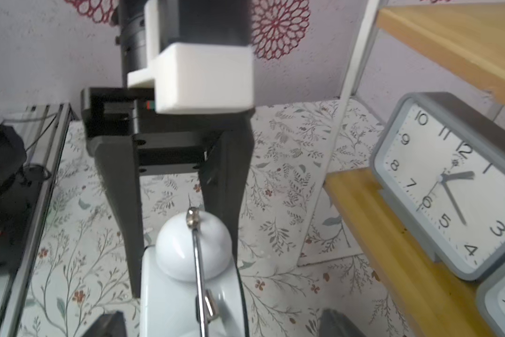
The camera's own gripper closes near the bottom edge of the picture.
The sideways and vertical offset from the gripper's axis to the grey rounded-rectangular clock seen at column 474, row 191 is 0.208 metres to the right and 0.055 metres down.
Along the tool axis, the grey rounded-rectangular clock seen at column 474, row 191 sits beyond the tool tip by 0.160 metres.
